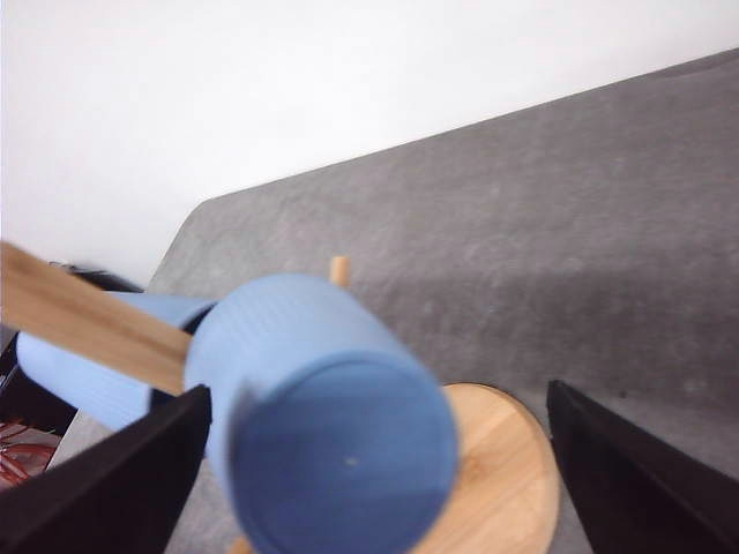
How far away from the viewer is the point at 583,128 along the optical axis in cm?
45.5

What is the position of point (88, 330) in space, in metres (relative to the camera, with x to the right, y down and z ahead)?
(-0.104, 0.020, 0.188)

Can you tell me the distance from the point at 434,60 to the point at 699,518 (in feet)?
1.624

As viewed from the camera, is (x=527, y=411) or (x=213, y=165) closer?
(x=527, y=411)

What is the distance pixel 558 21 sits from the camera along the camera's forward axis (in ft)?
1.416

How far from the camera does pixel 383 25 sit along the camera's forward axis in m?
0.489

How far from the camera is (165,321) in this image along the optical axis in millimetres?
215

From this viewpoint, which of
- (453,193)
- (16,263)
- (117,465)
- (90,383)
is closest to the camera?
(117,465)

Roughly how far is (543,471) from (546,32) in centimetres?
35.1

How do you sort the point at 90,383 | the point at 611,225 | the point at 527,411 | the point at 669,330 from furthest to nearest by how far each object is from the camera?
the point at 611,225 → the point at 527,411 → the point at 669,330 → the point at 90,383

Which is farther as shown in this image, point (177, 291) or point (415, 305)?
point (177, 291)

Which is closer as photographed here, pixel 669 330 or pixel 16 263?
pixel 16 263

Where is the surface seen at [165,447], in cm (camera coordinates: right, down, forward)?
(-4.1, 3.3, 10.0)

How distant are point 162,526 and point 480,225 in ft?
1.334

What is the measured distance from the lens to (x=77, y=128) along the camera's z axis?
0.856 m

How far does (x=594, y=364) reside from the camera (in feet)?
1.127

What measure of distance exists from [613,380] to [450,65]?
0.329 meters

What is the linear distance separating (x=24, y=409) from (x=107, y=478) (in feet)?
5.380

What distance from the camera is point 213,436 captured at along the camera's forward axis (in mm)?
128

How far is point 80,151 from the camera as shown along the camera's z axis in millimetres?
929

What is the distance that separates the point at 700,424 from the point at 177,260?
0.795m

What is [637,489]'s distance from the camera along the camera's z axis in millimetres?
88

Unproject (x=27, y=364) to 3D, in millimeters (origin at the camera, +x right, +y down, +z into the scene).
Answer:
(-187, 47, 279)
